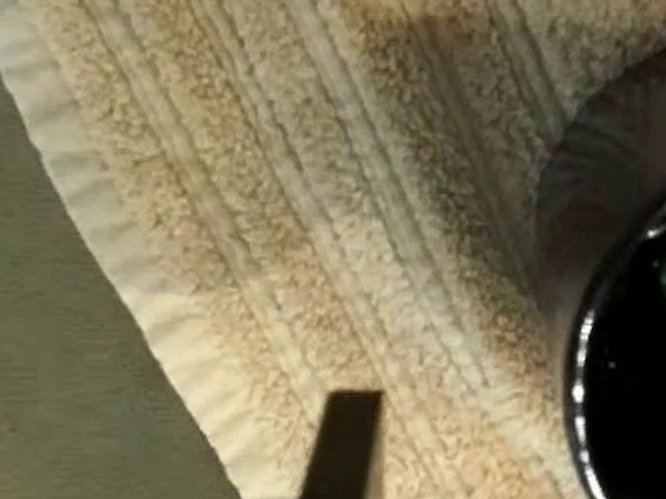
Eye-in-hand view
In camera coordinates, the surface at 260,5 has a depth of 26cm.
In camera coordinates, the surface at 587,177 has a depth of 22cm.
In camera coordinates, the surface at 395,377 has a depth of 28cm.
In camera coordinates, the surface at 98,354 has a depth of 113cm.
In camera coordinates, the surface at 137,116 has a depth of 27cm.
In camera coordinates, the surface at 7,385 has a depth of 116cm.
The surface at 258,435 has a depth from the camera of 29cm.
